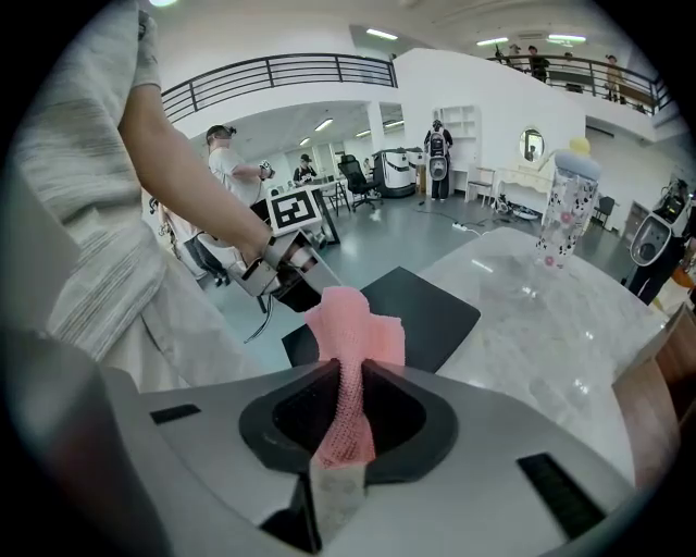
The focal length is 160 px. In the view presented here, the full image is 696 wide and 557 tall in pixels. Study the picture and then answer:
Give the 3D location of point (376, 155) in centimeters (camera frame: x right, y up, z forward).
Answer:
(53.5, 267.7, 298.4)

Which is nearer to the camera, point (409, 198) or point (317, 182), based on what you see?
point (317, 182)

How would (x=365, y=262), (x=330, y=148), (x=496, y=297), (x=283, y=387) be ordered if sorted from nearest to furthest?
(x=283, y=387) < (x=496, y=297) < (x=365, y=262) < (x=330, y=148)

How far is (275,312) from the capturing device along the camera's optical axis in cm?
129.8

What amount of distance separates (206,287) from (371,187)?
336.9 centimetres

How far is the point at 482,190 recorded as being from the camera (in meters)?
2.556

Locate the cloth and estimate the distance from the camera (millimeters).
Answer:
[355, 332], 114 millimeters

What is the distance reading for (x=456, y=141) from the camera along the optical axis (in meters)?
2.415

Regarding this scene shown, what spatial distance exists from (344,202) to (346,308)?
148.77 inches

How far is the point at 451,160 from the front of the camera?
269.4 cm

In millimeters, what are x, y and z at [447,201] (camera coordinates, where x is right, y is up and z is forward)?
(1898, 1561, 2806)

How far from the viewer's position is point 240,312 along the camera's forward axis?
54.32 inches

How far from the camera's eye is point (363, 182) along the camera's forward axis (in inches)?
119.67

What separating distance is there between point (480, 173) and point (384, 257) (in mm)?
2989

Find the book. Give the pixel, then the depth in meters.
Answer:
(418,316), 0.195 meters

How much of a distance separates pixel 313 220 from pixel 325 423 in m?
0.202

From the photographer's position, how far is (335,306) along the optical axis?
12.6 cm

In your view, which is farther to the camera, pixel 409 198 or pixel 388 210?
pixel 409 198

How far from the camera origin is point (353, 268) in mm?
1625
